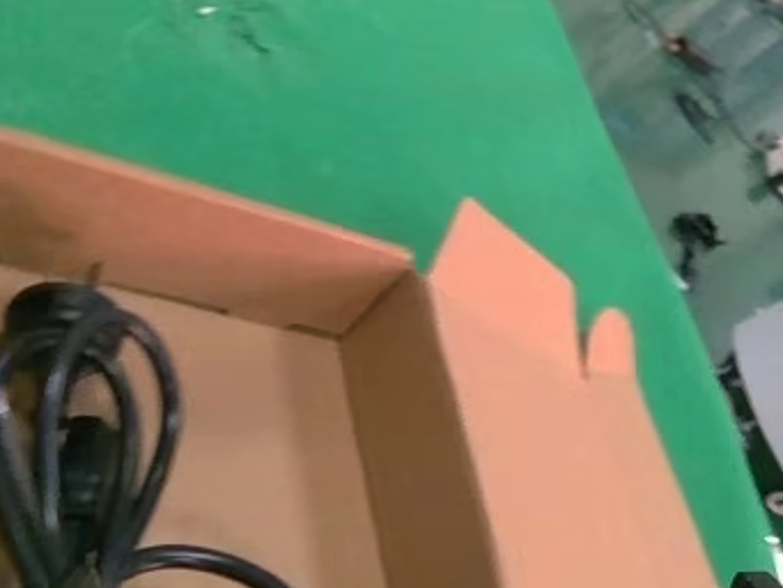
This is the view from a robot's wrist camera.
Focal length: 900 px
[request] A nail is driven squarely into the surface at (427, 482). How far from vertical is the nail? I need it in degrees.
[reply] 83
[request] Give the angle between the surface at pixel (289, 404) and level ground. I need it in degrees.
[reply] 2
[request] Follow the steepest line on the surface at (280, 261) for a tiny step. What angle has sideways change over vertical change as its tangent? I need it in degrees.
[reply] 10
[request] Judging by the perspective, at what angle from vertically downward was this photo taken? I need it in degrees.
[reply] 53
